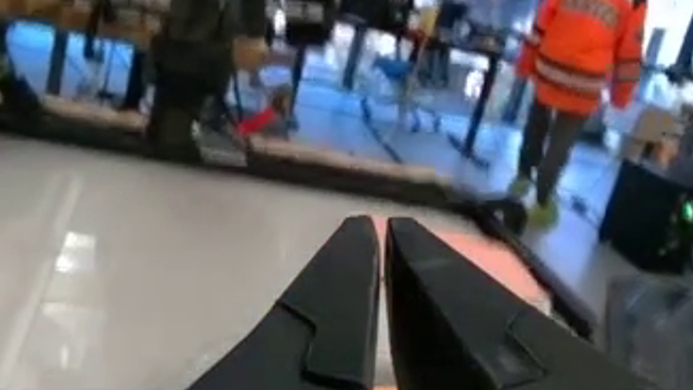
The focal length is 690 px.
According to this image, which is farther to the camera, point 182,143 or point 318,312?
point 182,143

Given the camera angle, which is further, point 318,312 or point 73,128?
point 73,128

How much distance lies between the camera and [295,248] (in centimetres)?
65.5

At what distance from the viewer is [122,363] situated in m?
0.430

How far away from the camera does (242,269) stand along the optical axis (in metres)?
0.590

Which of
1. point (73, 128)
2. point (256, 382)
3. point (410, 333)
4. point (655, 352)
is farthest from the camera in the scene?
point (73, 128)

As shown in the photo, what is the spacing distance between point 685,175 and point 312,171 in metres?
3.183

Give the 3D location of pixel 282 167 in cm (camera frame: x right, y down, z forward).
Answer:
(-7.8, -3.5, 83.7)

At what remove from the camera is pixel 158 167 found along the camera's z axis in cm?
77.0

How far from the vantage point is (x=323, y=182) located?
0.854m

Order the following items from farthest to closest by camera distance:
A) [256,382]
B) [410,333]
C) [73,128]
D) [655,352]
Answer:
[73,128], [655,352], [410,333], [256,382]

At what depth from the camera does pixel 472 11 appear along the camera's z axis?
4.961 meters

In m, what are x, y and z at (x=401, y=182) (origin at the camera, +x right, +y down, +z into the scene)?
(0.070, -0.018, 0.884)

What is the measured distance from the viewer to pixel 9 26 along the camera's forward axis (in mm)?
1714

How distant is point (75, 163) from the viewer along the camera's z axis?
0.722 metres

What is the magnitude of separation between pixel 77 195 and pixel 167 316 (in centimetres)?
21.7

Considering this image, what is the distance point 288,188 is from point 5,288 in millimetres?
389

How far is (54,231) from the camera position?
567 millimetres

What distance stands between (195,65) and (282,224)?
204 mm

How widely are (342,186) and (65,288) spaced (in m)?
0.423

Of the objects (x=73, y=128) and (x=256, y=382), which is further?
(x=73, y=128)

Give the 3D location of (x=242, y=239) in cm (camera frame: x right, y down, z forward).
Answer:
(-9.7, 4.0, 64.6)

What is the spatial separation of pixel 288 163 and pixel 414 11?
397.5cm
